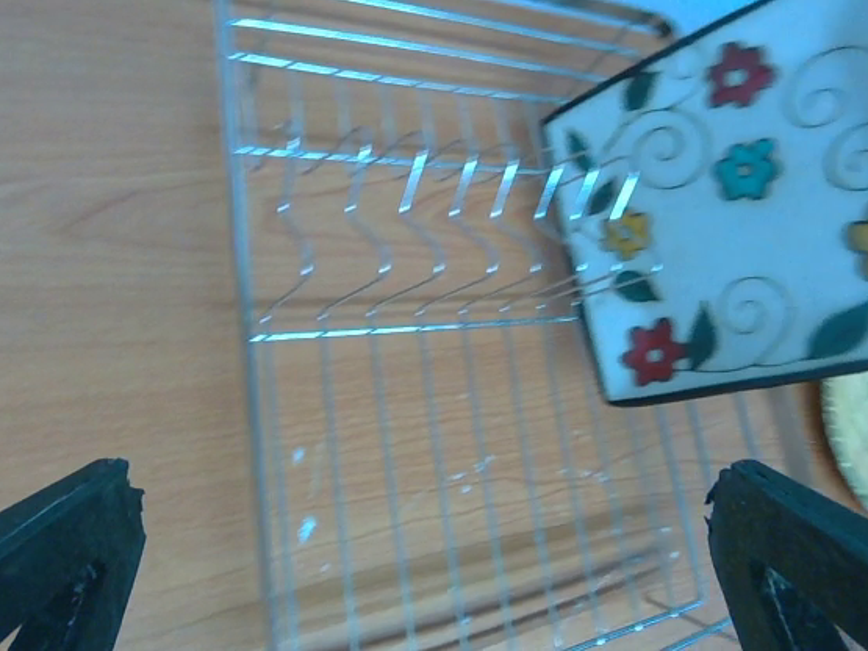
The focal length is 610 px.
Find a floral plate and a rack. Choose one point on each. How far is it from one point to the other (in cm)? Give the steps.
Floral plate: at (740, 197), depth ~ 35.7 cm
Rack: at (455, 493), depth ~ 37.0 cm
Difference in the image plane ~ 24.3 cm
Depth difference = 37.0 - 35.7 = 1.3 cm
Straight-line distance = sqrt(difference in the image plane**2 + depth difference**2) = sqrt(24.3**2 + 1.3**2) = 24.3 cm
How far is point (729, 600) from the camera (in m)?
0.088
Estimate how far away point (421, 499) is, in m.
0.359
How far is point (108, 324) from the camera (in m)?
0.314
